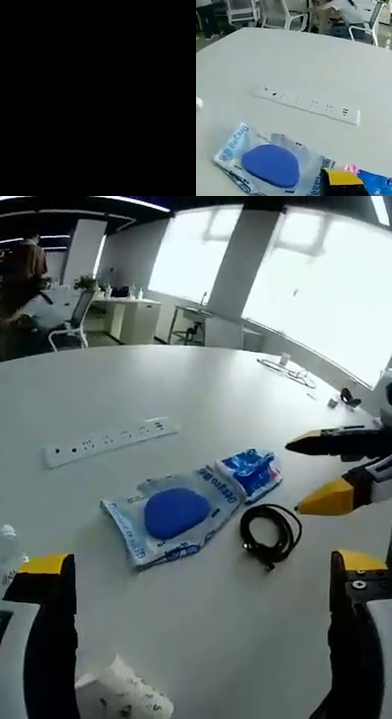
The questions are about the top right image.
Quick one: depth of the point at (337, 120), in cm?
About 39.9 centimetres.
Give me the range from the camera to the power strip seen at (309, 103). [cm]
About 44.4 centimetres.
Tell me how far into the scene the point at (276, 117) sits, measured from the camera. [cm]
About 39.8 centimetres.
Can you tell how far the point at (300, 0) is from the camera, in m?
About 2.999 metres.
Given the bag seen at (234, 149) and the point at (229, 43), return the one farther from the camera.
The point at (229, 43).
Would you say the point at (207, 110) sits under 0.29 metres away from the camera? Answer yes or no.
No.
